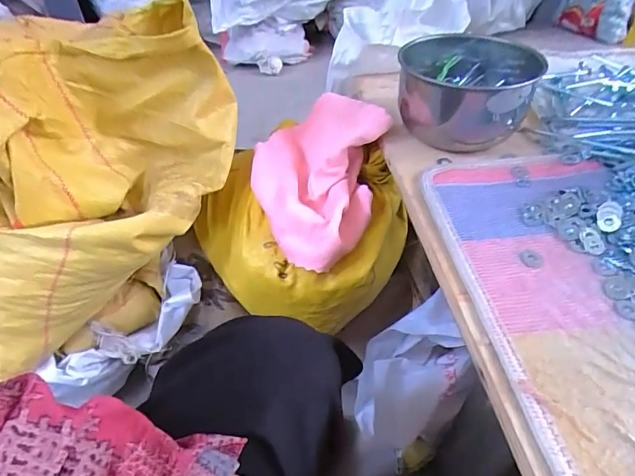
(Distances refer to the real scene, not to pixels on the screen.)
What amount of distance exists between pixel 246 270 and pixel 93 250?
0.557 feet

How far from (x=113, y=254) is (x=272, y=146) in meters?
0.245

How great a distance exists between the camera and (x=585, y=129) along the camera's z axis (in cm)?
56.9

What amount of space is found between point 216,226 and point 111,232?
0.485ft

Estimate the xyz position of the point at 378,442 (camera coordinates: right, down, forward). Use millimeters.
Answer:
(84, 284, 592)

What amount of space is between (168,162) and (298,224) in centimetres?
19.0

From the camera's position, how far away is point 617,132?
1.740 feet

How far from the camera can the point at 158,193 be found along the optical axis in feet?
1.583

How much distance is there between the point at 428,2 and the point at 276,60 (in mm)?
1199

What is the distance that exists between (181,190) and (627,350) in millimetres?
445

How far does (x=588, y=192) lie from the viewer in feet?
1.519

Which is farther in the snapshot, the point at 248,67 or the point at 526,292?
the point at 248,67

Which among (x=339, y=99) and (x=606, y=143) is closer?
(x=606, y=143)

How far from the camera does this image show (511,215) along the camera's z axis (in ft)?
1.449

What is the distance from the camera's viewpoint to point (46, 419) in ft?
0.858

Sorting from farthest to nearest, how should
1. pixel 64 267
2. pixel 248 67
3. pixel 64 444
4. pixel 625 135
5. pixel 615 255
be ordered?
pixel 248 67
pixel 625 135
pixel 64 267
pixel 615 255
pixel 64 444

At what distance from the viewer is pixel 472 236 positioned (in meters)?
0.414

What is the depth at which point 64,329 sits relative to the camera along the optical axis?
522 millimetres

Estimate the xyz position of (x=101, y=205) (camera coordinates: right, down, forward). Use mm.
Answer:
(-252, -38, 497)

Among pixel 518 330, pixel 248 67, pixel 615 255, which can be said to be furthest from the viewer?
pixel 248 67

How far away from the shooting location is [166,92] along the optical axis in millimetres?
491

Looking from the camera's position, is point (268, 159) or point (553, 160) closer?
point (553, 160)

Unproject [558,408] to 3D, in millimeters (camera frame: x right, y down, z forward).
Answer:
(165, 117, 291)
